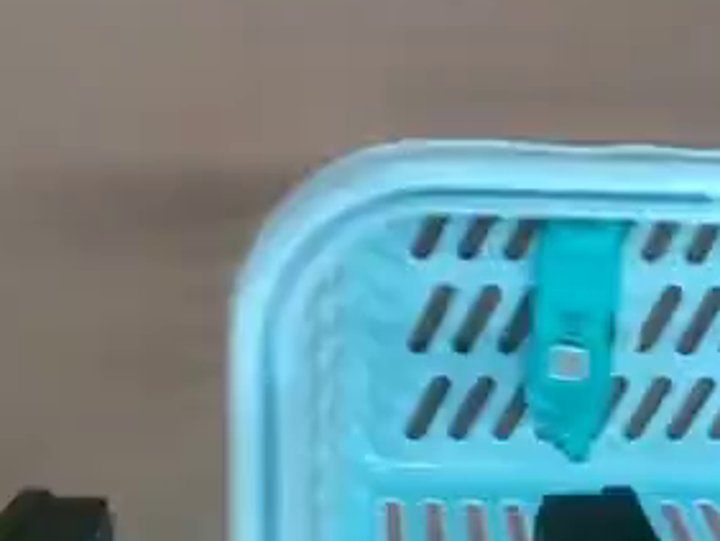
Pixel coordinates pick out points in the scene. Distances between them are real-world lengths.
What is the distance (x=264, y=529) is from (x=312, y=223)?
9.8cm

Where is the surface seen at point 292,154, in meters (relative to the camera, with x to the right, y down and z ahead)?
(-0.031, -0.053, 0.450)

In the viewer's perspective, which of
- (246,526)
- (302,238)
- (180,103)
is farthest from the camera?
(180,103)

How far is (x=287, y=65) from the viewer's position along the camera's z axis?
0.437 meters

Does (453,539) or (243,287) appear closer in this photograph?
(243,287)

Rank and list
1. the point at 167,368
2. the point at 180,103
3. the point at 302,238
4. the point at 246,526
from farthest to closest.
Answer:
the point at 167,368 > the point at 180,103 > the point at 246,526 > the point at 302,238

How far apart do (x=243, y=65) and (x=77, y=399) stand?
0.184 m

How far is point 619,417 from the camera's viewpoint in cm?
49.2

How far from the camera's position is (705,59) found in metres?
0.437

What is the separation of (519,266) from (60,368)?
226mm

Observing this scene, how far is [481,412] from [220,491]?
0.448 ft

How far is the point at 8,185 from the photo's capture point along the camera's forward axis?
45.5 cm

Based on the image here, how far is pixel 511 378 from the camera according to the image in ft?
1.589

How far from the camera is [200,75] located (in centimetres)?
43.8

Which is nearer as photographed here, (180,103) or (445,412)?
(180,103)

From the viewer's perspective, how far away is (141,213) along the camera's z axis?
45.9 centimetres

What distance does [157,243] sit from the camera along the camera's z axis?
0.464 metres

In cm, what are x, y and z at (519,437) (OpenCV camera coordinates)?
(7.9, 8.2, 49.5)

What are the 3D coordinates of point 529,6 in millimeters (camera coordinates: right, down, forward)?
(75, -117, 428)

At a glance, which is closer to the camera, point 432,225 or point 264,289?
point 264,289

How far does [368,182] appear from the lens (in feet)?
0.889

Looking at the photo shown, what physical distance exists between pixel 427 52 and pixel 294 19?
61 millimetres

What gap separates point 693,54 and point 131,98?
0.254 meters
